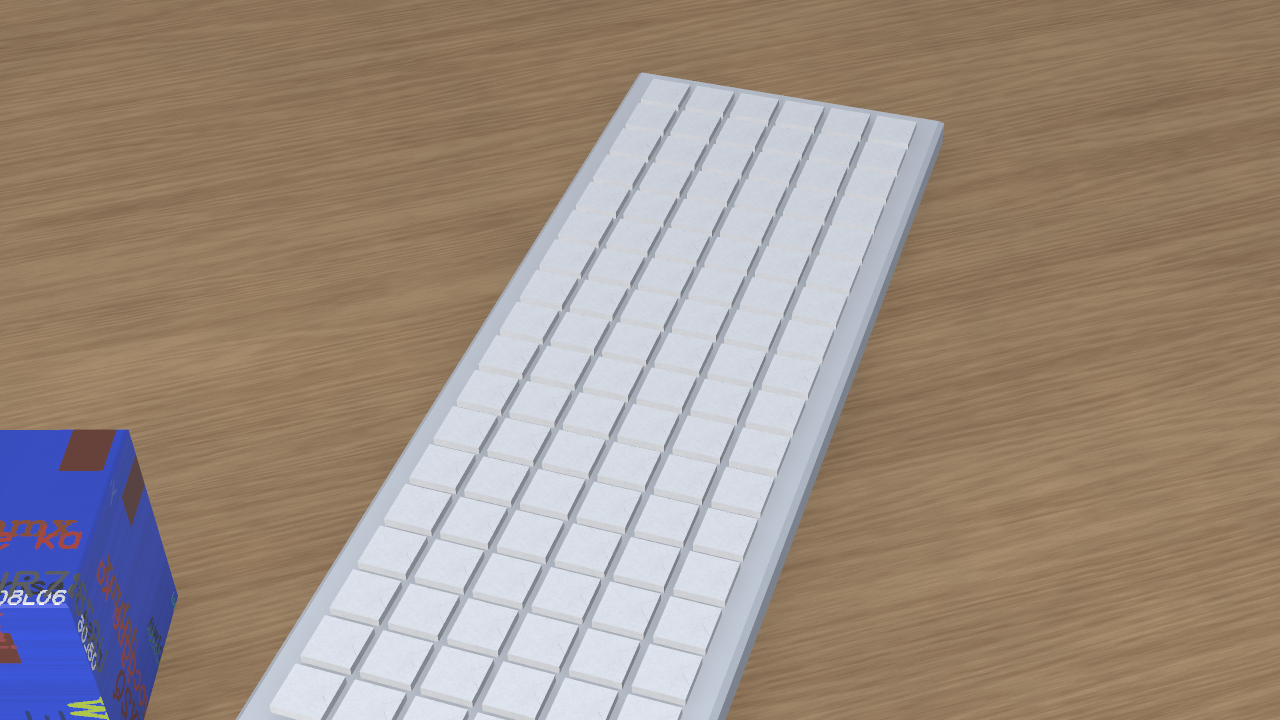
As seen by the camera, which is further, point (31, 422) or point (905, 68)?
point (905, 68)

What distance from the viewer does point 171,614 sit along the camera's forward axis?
0.550 meters

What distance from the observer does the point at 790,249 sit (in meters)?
0.658

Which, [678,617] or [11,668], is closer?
[11,668]

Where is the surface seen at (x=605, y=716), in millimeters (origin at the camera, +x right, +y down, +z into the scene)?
(-10, 99, 499)

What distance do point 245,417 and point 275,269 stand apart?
82 mm

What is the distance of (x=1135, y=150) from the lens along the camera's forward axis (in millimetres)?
725

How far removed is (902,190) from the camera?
68.5 cm

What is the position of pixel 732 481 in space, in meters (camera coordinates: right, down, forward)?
(0.029, 0.038, 0.566)

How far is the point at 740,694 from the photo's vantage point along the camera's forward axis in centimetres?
52.4

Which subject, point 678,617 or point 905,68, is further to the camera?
point 905,68

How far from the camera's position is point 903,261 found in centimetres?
67.5

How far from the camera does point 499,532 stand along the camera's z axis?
0.556 m

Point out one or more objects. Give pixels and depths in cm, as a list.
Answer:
- keyboard [624, 428]: 58.5 cm

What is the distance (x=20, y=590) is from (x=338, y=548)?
126 millimetres

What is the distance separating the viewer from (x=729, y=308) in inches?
24.98

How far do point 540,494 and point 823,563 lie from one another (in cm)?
9.2

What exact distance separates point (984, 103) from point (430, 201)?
236mm
